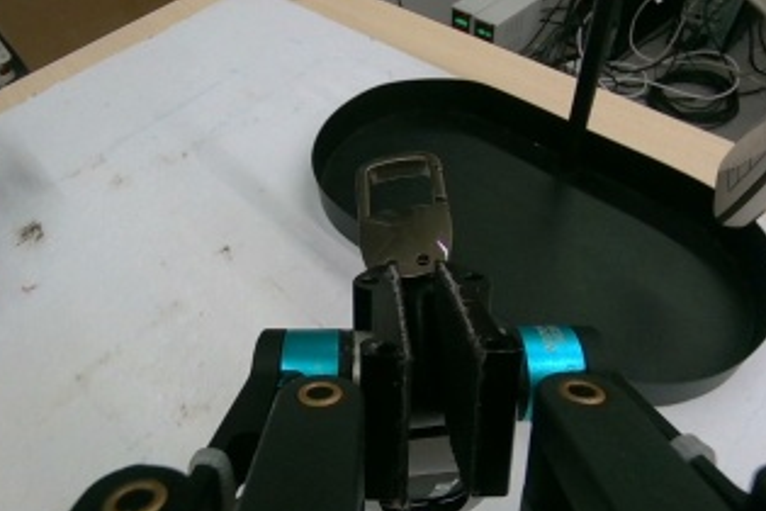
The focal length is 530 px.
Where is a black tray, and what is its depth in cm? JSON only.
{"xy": [599, 246], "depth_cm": 32.7}
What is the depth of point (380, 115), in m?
0.412
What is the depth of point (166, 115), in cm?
45.8
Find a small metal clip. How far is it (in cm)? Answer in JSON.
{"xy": [421, 239], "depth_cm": 12.9}
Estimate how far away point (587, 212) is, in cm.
34.3
